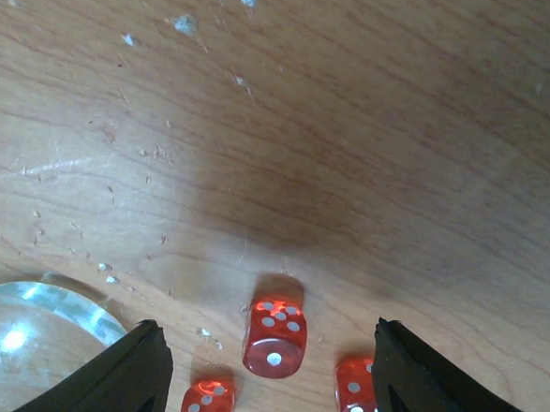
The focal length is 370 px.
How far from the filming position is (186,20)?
3.14 inches

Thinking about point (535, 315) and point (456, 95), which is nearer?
point (456, 95)

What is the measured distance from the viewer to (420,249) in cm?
10.2

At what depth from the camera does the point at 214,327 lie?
4.46 inches

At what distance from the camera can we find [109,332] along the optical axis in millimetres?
112

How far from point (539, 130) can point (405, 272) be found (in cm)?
4.8

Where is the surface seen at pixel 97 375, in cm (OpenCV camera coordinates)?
(-3.3, 3.2, 6.7)

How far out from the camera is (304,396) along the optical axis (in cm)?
12.5

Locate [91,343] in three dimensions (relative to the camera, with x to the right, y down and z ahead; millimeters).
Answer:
(-58, 43, 114)

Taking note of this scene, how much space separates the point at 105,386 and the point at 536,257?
0.365 ft

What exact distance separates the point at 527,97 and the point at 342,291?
0.220 ft

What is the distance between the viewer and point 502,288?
0.11m

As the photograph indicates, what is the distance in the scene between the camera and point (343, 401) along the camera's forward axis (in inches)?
4.22

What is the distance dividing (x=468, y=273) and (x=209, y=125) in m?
0.08

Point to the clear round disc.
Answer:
(22, 332)

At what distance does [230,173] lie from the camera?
0.09m
